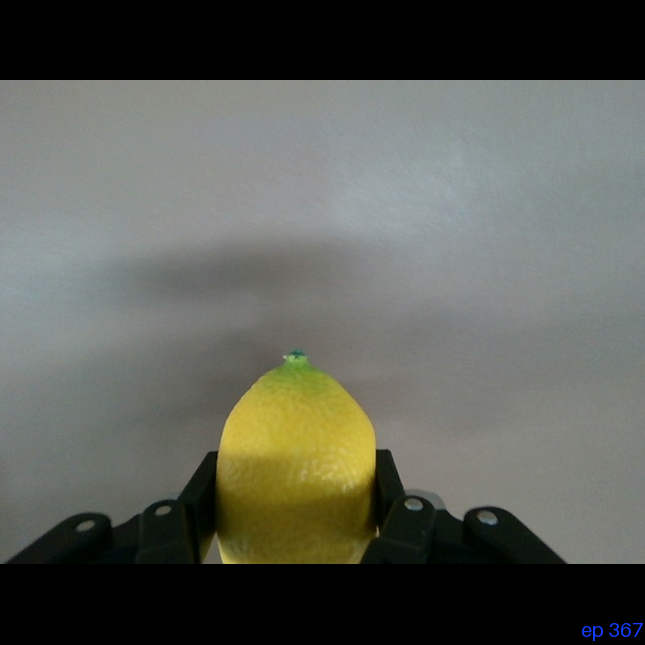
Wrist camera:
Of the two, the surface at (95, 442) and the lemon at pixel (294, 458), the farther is the surface at (95, 442).
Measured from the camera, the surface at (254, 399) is 0.14 meters away.
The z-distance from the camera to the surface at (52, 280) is 0.22 meters.
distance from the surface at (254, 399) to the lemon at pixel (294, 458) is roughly 0.03 meters
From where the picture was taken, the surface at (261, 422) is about 0.13 meters away.
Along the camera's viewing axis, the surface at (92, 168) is 0.21 meters out.
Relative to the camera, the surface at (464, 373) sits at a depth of 0.23 meters.
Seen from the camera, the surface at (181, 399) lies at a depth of 0.24 meters.
